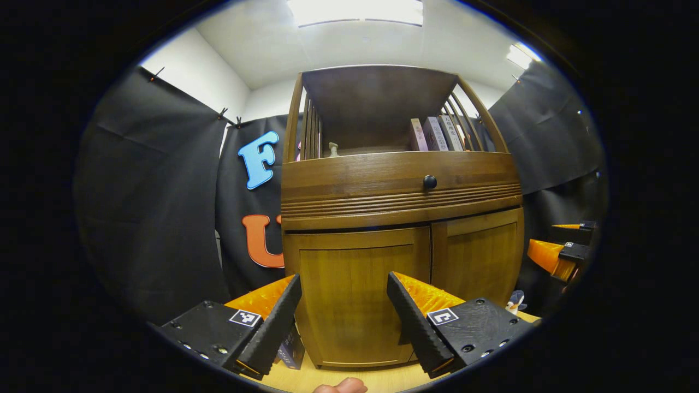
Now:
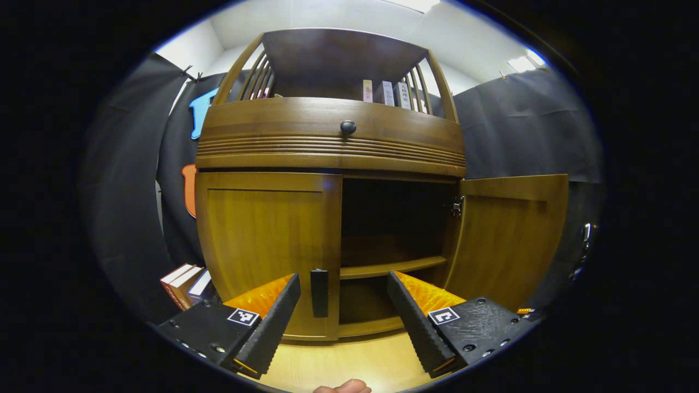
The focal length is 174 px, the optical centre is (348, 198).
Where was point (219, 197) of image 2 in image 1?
[312, 257]
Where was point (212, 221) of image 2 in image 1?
[305, 278]
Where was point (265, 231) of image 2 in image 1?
[361, 283]
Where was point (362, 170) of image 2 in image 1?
[444, 219]
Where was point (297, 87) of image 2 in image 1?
[347, 132]
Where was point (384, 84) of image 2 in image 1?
[430, 120]
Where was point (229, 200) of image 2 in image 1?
[323, 258]
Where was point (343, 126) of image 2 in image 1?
[424, 182]
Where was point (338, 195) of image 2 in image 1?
[427, 244]
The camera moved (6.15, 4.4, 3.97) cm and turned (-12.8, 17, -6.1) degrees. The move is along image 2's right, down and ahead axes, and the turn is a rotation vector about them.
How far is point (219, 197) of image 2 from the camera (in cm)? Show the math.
Match in image 1: (312, 257)
Lens distortion: too large to triangulate
Estimated depth ≈ 23.9 cm
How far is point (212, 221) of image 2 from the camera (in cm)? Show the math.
Match in image 1: (305, 278)
Lens distortion: too large to triangulate
Estimated depth ≈ 24.0 cm
